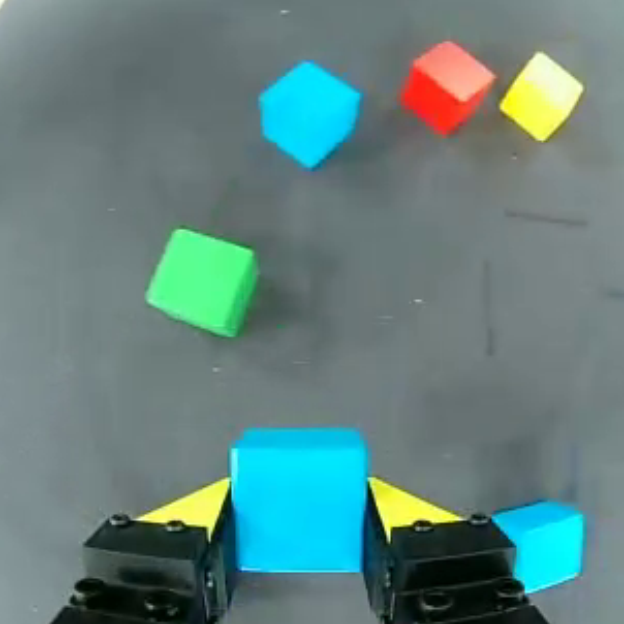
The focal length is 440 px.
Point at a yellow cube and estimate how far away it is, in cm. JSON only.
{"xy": [542, 94], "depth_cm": 17.0}
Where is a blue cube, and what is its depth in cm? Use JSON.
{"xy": [308, 108], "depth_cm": 15.9}
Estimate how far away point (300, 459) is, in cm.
9.3
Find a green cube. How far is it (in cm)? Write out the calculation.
Position in the image: (203, 284)
Edges: (188, 324), (218, 240)
Span in the image = sqrt((218 - 188)^2 + (324 - 240)^2) = 89 px
Actual span ≈ 3.1 cm
Depth = focal length * actual span / span in the image = 440 * 3.1 / 89 = 15.3 cm
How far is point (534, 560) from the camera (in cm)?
13.3
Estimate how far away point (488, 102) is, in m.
0.20
